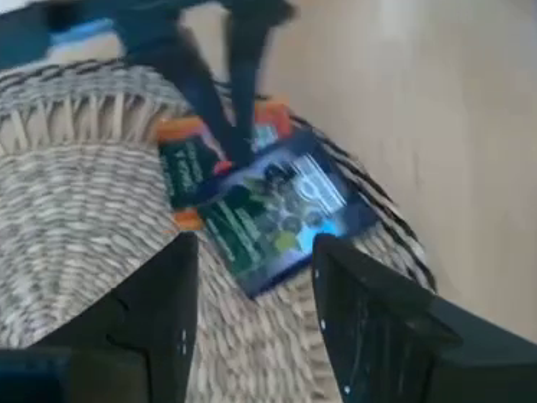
Input: Is the gripper currently to the right of the orange-edged sachet at x=179, y=167, so that it must move left? Write 1 for yes and 0 for no.
Output: 1
Input: would 30cm of forward travel leave the gripper short of the orange-edged sachet at x=179, y=167
Write 1 for yes and 0 for no.
Output: 0
